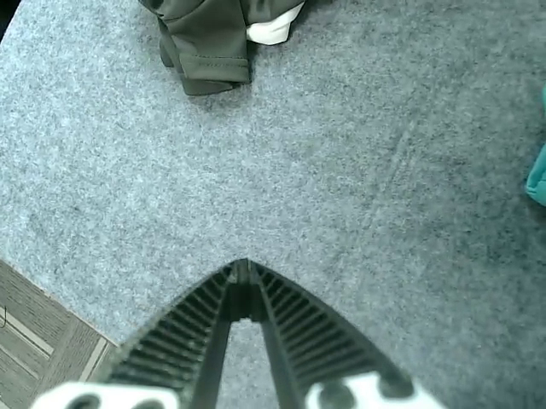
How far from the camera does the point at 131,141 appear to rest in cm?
32.8

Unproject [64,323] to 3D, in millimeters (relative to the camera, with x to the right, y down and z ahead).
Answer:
(-593, 338, 1108)

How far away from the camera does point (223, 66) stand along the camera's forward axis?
0.952 ft

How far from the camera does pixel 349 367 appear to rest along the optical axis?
0.270 feet

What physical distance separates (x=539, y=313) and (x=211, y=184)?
241mm

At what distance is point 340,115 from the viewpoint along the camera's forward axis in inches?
11.21

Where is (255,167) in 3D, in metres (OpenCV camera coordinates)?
(-0.012, -0.030, 0.298)

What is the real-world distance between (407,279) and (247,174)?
139 mm

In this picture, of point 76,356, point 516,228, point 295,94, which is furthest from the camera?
point 76,356

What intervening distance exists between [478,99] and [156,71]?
0.25m

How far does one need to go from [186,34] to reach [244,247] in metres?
0.17

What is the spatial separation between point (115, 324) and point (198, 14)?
0.25 metres

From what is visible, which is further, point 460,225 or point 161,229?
point 161,229

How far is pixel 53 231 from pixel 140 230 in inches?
3.40

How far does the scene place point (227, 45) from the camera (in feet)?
0.95

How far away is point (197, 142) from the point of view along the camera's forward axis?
31.3 cm

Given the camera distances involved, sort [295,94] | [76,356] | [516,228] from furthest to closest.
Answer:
1. [76,356]
2. [295,94]
3. [516,228]

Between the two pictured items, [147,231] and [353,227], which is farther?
[147,231]

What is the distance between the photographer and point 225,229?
300mm

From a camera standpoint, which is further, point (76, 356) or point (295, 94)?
point (76, 356)

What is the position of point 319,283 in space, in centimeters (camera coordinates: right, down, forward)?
(3.5, 5.6, 27.8)

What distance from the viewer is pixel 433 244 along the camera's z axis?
0.26 metres

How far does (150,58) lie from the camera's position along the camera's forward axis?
330 millimetres
